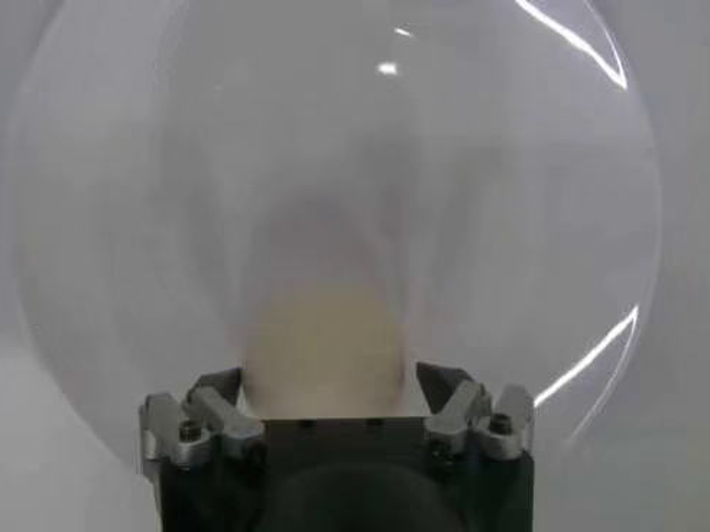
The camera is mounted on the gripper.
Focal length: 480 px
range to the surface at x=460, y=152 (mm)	258
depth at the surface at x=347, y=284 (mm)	246
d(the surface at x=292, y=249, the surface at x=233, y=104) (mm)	79
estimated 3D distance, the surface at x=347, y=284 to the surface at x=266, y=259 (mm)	43
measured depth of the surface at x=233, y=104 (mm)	238
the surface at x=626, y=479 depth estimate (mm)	270
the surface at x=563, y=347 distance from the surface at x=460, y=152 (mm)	117
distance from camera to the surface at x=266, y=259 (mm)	241
